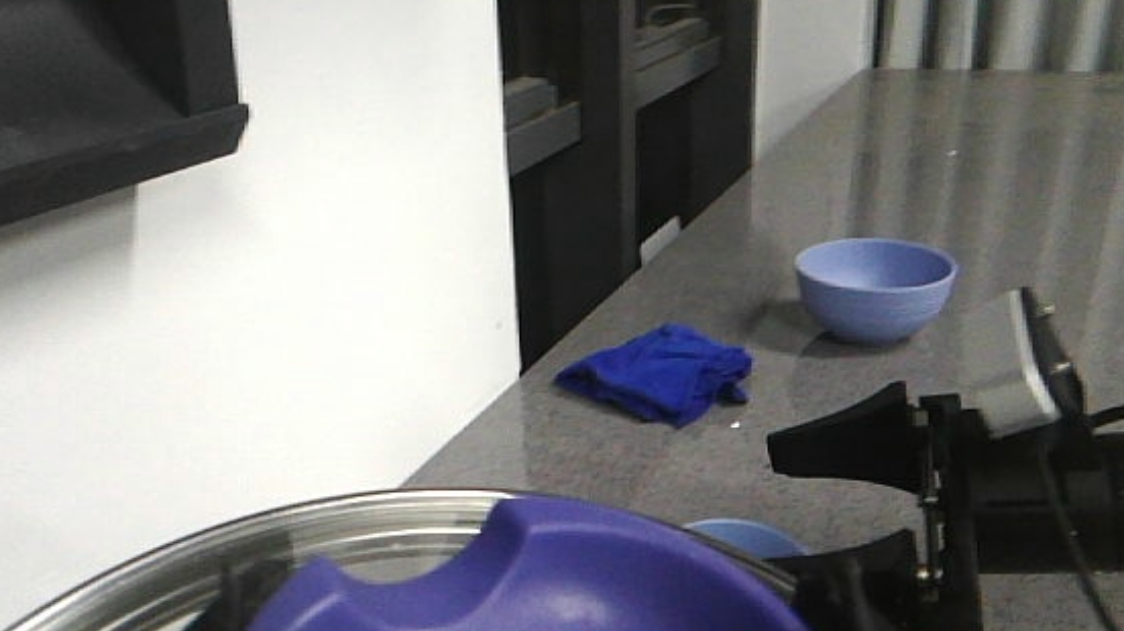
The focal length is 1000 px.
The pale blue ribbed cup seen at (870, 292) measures 13.1cm across.
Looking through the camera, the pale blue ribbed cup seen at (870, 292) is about 90.6cm away.
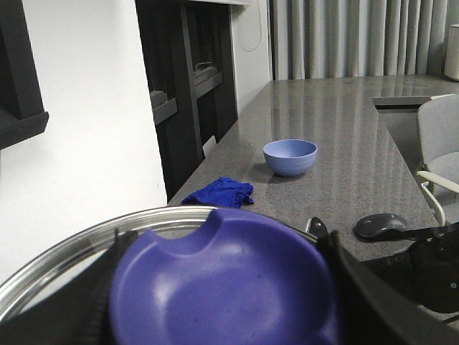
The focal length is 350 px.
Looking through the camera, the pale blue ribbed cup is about 91.5cm away.
